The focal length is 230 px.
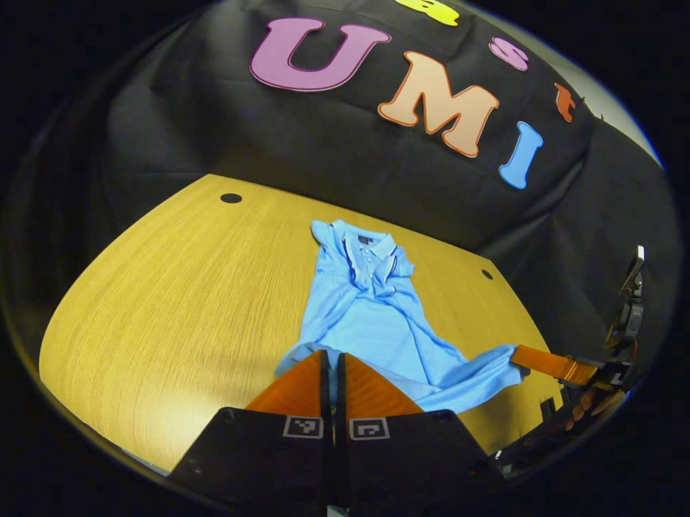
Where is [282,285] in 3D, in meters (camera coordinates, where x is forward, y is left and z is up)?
(0.332, 0.094, -0.046)

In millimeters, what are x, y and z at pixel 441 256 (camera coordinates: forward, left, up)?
(643, -289, 7)

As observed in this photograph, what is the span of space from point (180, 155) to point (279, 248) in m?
0.46

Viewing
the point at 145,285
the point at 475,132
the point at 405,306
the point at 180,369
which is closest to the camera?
the point at 180,369

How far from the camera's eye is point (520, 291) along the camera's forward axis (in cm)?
74.3

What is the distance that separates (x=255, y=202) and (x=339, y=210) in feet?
0.78

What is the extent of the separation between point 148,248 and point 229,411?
13.97 inches

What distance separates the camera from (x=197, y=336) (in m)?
0.21

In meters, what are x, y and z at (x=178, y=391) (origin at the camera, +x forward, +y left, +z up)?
(0.145, 0.166, -0.151)

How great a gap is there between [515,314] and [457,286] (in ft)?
0.83

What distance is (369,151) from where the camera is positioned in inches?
20.04

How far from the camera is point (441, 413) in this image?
0.205 feet

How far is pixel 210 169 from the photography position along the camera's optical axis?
51.1cm

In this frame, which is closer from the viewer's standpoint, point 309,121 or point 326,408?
point 326,408

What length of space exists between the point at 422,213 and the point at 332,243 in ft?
1.16

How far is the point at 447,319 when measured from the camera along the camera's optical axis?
0.41m

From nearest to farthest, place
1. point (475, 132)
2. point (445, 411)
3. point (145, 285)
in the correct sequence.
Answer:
point (445, 411)
point (145, 285)
point (475, 132)

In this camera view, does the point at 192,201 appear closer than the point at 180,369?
No

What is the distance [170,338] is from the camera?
189mm

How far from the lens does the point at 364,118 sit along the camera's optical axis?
0.43m

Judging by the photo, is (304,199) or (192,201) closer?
(192,201)

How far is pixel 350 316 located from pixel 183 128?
63.4 cm

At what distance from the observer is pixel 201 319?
0.23 meters
